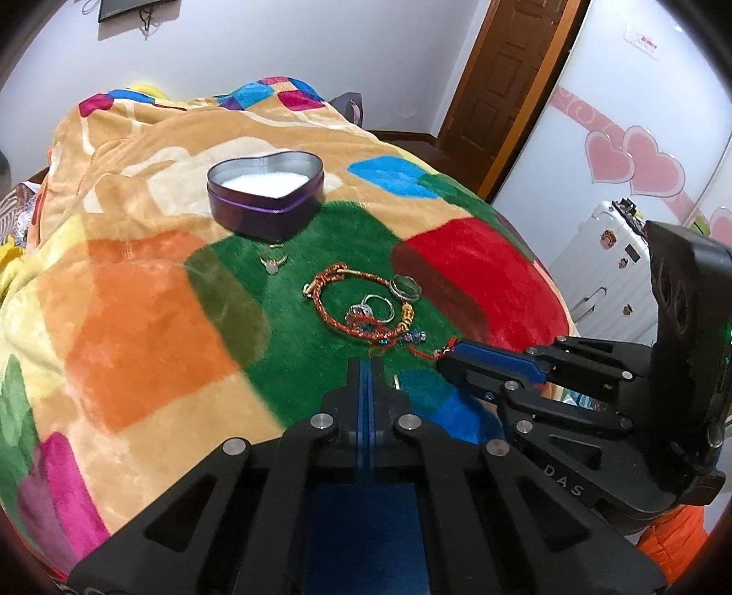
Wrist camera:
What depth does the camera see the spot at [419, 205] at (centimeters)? 25
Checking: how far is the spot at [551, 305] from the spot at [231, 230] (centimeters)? 29
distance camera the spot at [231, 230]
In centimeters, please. 19
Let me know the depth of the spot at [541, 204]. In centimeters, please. 95
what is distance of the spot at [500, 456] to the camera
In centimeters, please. 6
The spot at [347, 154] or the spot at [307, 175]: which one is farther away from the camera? spot at [347, 154]
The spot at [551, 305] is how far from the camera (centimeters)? 23
